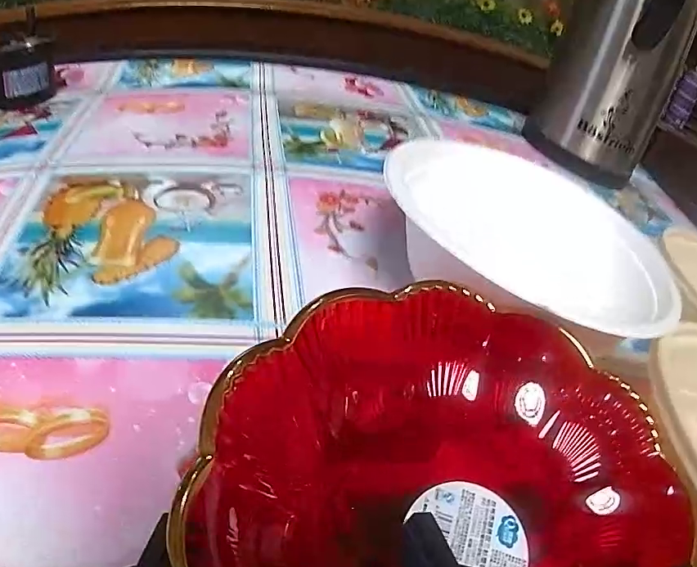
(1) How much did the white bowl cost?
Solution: I can't tell the white bowl's price from the photo.
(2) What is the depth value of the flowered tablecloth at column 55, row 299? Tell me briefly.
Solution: About 192 mm.
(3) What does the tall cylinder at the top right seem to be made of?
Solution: Shiny metal, probably steel
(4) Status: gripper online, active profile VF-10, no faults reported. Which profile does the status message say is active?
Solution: The active profile is VF-10.
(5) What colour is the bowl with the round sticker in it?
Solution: Red with a gold rim
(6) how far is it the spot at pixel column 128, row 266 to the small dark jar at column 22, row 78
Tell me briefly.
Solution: 270 mm or so.
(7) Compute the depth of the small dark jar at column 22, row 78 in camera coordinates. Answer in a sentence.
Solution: It's roughly 335 mm from the lens.
